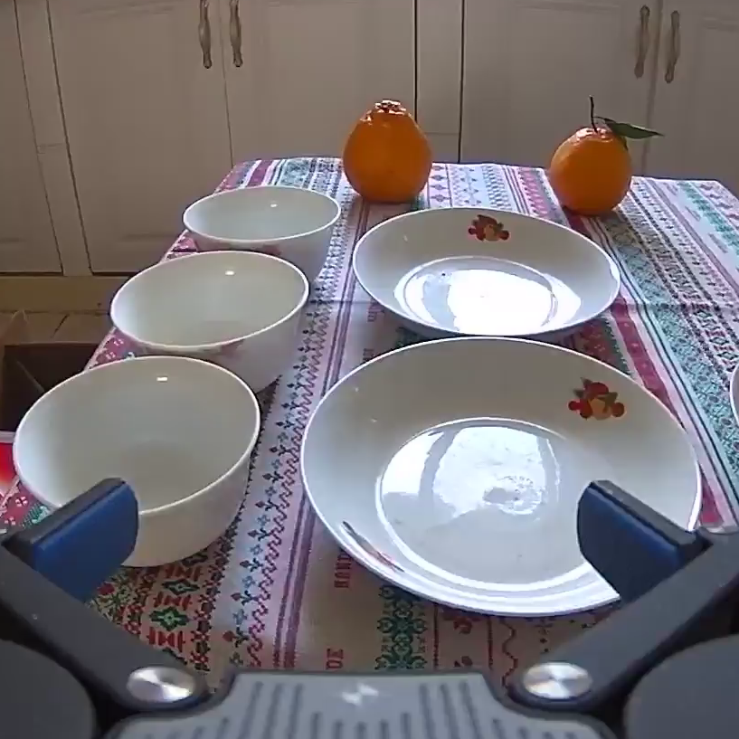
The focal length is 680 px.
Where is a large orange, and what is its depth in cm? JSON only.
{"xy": [389, 153], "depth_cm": 58.2}
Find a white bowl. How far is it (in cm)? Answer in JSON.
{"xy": [173, 427], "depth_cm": 31.5}
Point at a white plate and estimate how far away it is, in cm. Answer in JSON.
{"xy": [449, 463], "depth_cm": 32.1}
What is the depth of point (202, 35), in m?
1.18
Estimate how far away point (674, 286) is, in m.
0.49
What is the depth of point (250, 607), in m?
0.26
